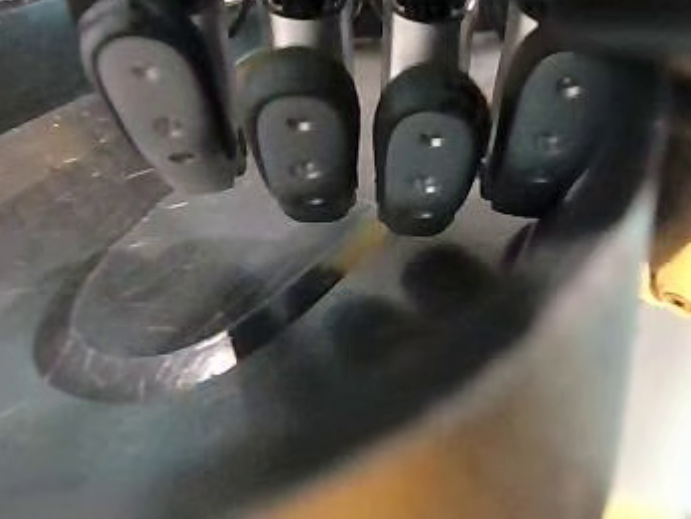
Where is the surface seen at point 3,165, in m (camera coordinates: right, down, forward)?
(-0.091, -0.025, 0.167)

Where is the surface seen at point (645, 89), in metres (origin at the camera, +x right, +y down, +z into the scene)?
(0.037, -0.021, 0.072)

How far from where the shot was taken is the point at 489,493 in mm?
84

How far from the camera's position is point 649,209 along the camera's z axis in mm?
89

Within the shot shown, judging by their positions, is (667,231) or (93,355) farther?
(93,355)

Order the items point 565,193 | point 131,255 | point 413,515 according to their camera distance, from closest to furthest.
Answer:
point 413,515 < point 565,193 < point 131,255

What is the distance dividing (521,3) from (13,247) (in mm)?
127

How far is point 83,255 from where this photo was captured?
0.464ft

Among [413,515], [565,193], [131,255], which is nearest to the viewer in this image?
[413,515]

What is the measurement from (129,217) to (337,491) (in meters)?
0.105

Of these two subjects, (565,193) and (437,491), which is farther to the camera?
(565,193)

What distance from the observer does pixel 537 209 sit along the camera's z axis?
0.347 ft

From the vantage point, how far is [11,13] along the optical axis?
16.5 centimetres

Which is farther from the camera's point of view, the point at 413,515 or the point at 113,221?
the point at 113,221

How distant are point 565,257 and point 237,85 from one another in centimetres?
6.7

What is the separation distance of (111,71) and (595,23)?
6.8 centimetres

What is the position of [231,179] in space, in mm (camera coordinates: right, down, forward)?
(-21, -15, 116)

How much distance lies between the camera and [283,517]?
0.067 m

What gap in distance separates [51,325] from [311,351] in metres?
0.058

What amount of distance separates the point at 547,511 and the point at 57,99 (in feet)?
0.559

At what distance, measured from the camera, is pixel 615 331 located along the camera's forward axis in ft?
0.299

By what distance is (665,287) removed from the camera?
0.338 feet

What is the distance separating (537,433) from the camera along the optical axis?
0.087m
